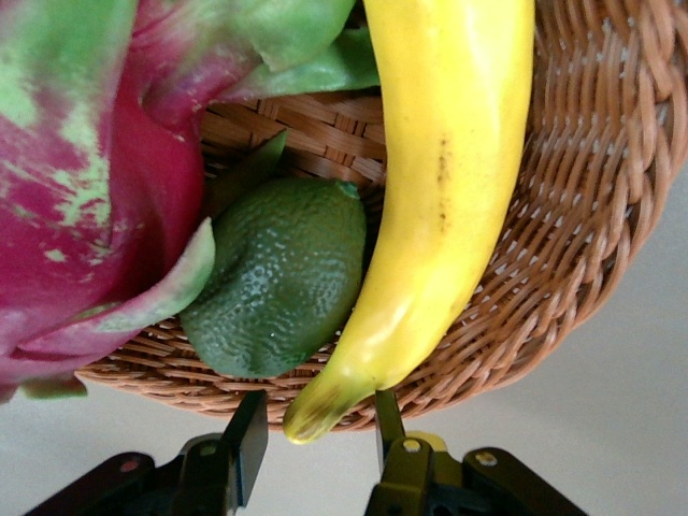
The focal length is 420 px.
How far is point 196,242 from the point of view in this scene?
0.383 ft

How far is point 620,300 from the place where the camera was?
0.688 ft

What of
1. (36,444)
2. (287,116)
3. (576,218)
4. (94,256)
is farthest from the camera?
(36,444)

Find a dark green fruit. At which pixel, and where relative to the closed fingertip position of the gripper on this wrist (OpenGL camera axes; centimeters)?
(280,273), offset (-1.1, 5.5, 2.5)

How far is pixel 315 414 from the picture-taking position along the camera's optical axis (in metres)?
0.149

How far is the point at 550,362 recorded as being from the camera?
0.768ft

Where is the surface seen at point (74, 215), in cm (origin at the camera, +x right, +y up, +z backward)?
(-6.7, 1.1, -10.1)

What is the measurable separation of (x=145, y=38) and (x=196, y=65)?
14mm

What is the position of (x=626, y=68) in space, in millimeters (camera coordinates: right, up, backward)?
(70, 48, -104)

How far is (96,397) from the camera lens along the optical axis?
0.292 m

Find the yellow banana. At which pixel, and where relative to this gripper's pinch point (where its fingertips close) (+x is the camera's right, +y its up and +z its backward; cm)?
(441, 194), offset (3.8, 7.9, 4.4)

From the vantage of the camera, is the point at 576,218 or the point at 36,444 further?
the point at 36,444

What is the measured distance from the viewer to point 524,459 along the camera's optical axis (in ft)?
0.911

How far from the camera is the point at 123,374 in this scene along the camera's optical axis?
0.178m

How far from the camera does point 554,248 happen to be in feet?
0.447

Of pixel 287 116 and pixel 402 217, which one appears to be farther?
pixel 287 116

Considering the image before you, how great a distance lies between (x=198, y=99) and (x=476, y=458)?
12.3 cm

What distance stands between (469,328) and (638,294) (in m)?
0.109

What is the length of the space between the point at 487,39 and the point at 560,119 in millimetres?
50

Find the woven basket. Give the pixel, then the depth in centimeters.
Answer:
(579,214), 12.9 centimeters
